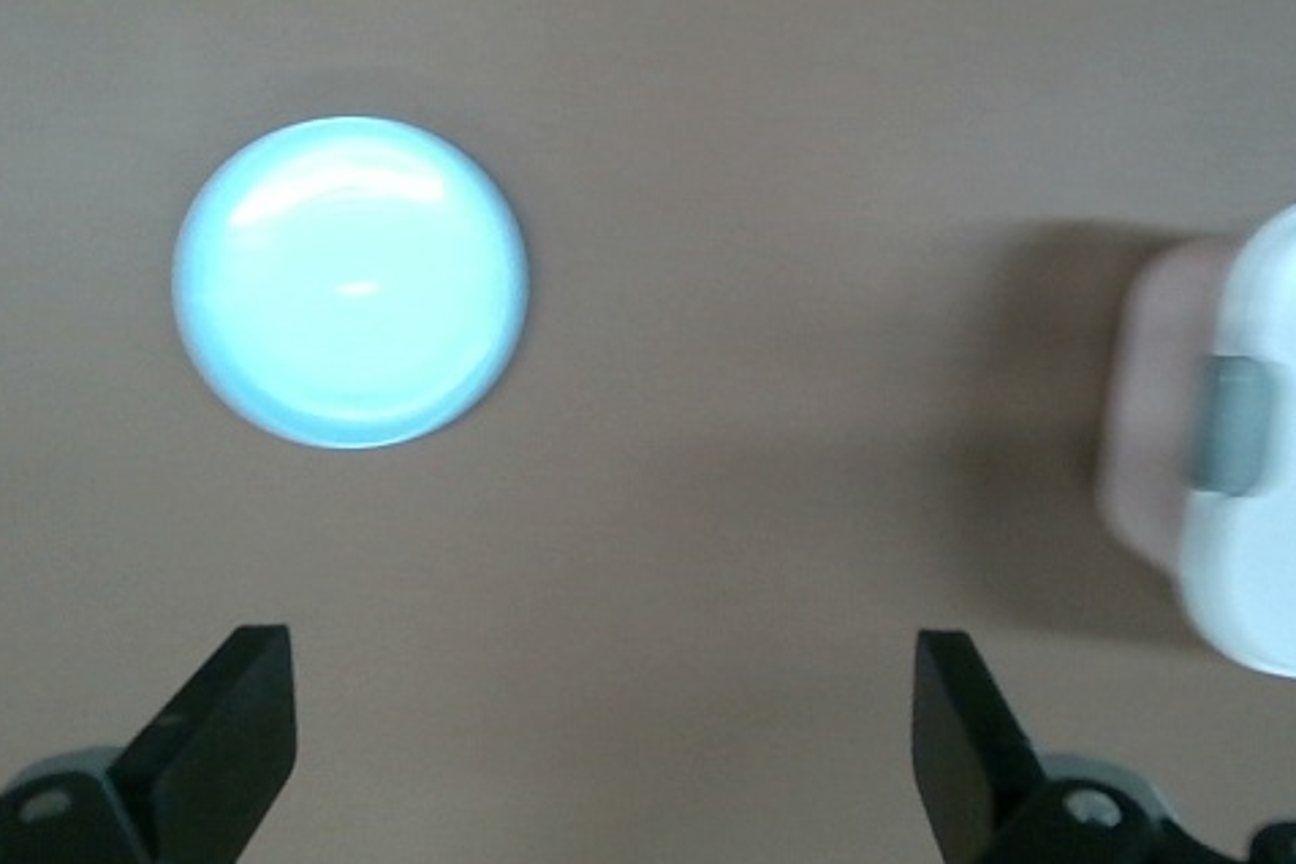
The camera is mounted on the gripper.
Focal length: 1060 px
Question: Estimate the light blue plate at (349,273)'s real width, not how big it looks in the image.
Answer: 7.6 inches.

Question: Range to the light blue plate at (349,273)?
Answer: 23.7 inches.

